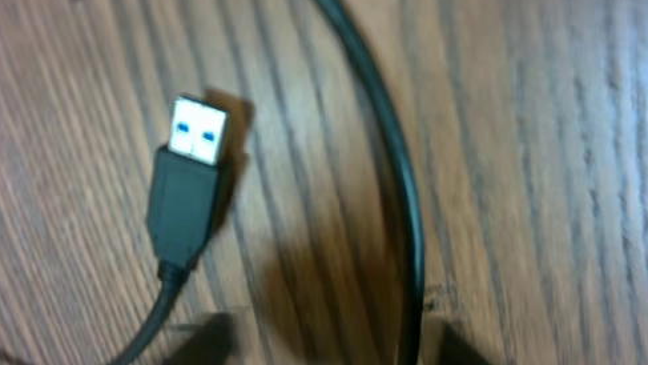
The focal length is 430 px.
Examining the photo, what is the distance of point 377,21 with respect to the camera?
0.090m

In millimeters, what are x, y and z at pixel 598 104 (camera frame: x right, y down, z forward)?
(55, -16, 84)

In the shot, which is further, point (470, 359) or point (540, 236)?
point (540, 236)

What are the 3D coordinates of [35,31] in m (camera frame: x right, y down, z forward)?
(-0.072, -0.038, 0.108)

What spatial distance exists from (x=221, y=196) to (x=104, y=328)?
0.060 meters

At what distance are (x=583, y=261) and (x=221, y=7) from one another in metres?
0.098

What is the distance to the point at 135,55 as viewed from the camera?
0.104 metres

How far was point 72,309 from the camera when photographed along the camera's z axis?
12.8cm

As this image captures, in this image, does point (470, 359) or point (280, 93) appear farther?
point (280, 93)

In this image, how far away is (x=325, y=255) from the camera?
0.106m

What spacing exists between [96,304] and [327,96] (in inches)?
3.57

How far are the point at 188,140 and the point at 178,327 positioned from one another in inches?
2.19

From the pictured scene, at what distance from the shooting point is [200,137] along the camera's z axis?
0.097 m

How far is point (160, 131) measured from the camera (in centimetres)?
10.7

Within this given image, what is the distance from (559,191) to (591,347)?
3.8 cm

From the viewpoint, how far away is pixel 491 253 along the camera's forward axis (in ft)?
0.316

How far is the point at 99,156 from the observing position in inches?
4.46

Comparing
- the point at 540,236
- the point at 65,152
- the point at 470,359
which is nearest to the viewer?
the point at 470,359

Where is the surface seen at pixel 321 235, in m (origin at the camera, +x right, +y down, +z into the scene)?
(-0.001, 0.013, 0.104)

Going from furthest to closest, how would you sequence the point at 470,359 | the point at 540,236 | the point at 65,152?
the point at 65,152 → the point at 540,236 → the point at 470,359

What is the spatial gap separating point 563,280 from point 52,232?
133 mm

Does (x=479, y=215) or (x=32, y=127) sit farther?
(x=32, y=127)

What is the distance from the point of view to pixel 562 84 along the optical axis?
85 millimetres
